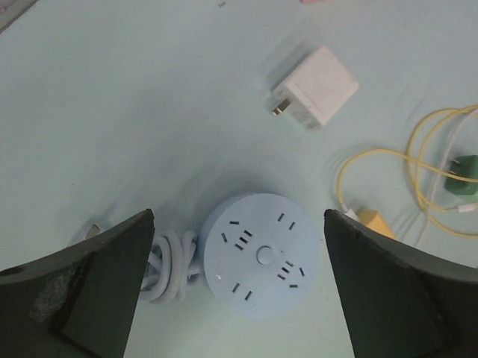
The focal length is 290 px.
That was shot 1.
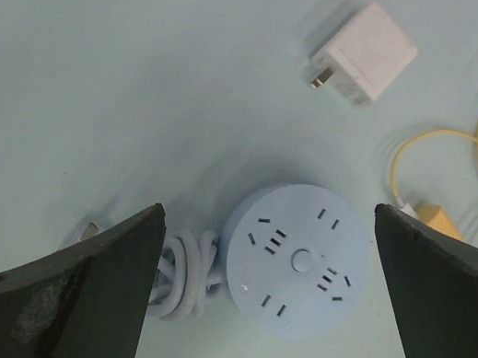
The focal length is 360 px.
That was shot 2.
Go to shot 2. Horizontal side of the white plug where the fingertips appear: left
